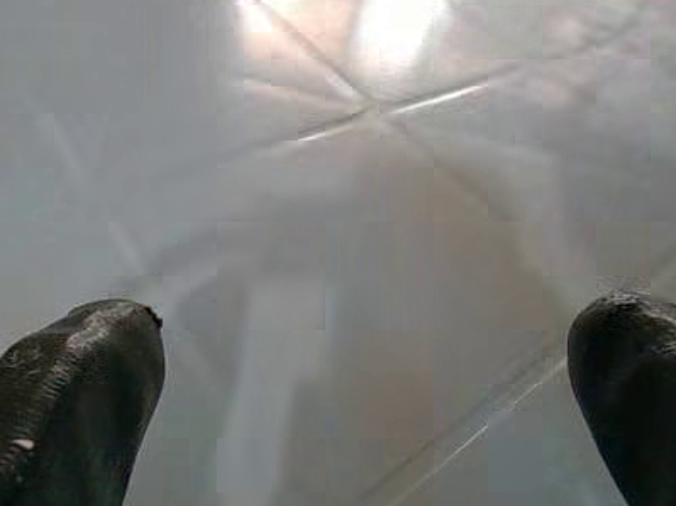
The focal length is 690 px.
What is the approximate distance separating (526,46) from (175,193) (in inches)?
8.26

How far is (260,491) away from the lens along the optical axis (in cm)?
12.8

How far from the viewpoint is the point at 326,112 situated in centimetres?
25.5

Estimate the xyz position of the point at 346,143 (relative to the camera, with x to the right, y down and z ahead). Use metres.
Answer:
(0.003, -0.038, 0.242)

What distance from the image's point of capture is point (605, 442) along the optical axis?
9.1 centimetres

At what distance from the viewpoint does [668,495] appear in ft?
0.251

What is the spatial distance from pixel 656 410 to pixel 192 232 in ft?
0.448

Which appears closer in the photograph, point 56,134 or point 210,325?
point 210,325

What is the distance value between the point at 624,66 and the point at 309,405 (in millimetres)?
269

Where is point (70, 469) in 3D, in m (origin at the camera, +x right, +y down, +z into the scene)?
(-0.028, 0.022, 0.069)

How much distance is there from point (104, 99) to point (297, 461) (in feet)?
0.513

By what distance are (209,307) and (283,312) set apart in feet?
0.060

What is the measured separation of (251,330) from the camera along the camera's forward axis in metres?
0.162

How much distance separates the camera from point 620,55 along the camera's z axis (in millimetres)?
350

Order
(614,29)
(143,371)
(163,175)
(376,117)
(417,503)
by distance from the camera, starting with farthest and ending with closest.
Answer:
(614,29) > (376,117) > (163,175) > (417,503) > (143,371)

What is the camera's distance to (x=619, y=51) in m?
0.352

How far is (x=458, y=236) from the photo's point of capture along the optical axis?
210 mm

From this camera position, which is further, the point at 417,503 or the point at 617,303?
the point at 417,503

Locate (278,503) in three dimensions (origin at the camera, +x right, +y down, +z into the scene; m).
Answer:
(-0.011, 0.048, 0.127)

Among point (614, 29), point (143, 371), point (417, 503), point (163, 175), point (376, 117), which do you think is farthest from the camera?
point (614, 29)

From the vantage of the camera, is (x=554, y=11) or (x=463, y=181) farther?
(x=554, y=11)

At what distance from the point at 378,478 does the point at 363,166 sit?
12.1 centimetres

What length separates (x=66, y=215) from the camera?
187 mm
